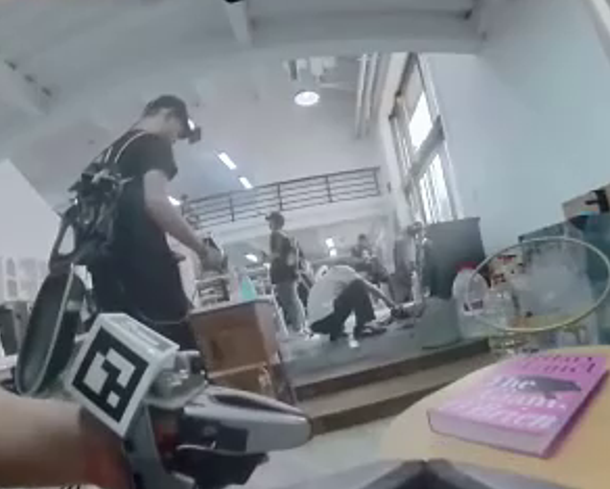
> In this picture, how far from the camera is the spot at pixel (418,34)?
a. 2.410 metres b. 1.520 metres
a
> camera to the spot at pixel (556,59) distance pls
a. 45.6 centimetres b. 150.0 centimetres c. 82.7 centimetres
b
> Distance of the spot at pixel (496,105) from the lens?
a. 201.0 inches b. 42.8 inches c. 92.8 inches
c
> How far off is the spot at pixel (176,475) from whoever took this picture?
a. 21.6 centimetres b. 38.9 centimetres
a
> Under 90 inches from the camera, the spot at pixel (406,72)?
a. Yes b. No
b
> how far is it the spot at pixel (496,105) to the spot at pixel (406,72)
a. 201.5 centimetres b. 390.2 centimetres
b
